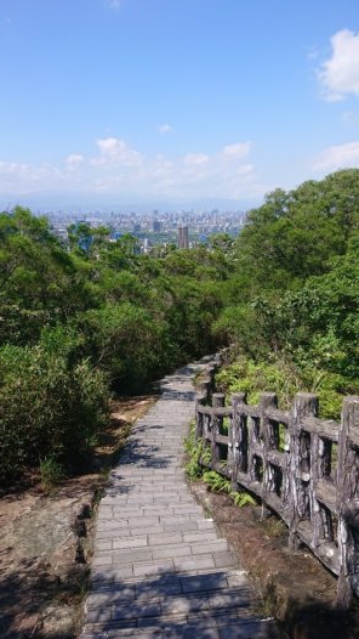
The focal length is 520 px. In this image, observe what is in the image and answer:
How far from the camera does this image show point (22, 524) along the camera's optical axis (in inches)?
217

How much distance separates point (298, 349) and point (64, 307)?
6225 millimetres

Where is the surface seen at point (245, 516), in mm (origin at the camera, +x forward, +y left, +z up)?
(5008, -628, -1869)

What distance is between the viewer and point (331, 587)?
3360 mm

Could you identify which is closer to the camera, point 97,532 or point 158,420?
point 97,532

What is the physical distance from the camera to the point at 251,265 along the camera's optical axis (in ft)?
82.3

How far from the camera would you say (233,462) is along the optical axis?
5.85 m

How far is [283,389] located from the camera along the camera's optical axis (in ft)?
36.8

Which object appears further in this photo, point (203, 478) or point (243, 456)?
point (203, 478)

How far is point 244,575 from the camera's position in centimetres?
396

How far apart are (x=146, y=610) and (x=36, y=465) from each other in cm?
423

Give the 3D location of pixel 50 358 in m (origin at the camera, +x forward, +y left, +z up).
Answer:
(7.94, 1.95, -0.59)

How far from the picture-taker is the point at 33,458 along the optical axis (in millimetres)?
7487

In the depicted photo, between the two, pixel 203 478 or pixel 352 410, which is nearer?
pixel 352 410

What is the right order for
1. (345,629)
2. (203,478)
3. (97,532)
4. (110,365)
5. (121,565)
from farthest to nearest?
(110,365) > (203,478) > (97,532) > (121,565) > (345,629)

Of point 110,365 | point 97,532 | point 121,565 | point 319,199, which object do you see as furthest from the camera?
point 319,199

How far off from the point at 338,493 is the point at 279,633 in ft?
2.96

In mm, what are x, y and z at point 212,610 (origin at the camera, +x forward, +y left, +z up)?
(3531, -223, -1929)

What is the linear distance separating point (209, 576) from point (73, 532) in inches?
69.0

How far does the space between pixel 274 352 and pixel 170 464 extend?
21.2 feet

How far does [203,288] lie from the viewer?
23.1 meters

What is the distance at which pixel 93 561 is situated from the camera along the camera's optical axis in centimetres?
458

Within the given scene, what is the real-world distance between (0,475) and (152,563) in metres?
3.37
